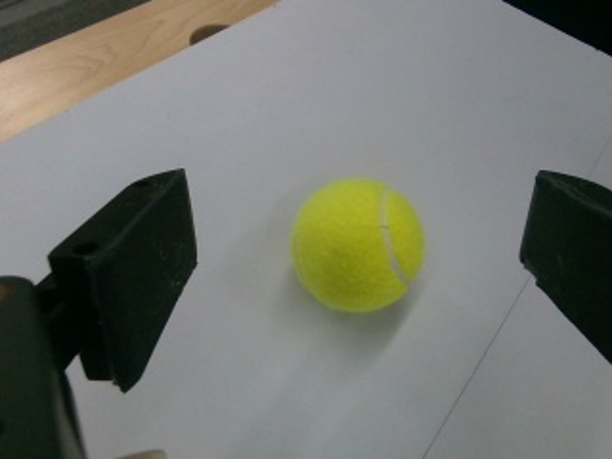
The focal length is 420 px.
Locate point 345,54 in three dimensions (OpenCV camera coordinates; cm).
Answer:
(3.3, -14.8, 34.8)

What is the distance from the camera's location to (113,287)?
0.235ft

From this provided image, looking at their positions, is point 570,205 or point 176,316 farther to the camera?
point 176,316

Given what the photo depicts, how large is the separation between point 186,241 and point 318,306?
135 millimetres

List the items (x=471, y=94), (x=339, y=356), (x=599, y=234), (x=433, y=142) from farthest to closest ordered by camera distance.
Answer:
(x=471, y=94) → (x=433, y=142) → (x=339, y=356) → (x=599, y=234)

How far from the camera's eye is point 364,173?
276mm

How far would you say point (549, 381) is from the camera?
210 millimetres

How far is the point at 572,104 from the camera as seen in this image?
34.0 centimetres

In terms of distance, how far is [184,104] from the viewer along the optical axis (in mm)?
301

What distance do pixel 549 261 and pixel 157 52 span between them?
0.365 metres

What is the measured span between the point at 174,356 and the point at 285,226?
0.094 m

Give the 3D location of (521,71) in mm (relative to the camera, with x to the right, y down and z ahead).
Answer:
(193, -142, 359)

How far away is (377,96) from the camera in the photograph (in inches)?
12.64

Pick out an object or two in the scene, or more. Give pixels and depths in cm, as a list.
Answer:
- tennis ball (358,247): 17.9 cm

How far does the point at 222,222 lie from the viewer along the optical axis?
0.817 feet

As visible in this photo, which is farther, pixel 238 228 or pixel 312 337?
pixel 238 228

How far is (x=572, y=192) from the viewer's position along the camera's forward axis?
0.083m

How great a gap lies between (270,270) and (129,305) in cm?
15.9
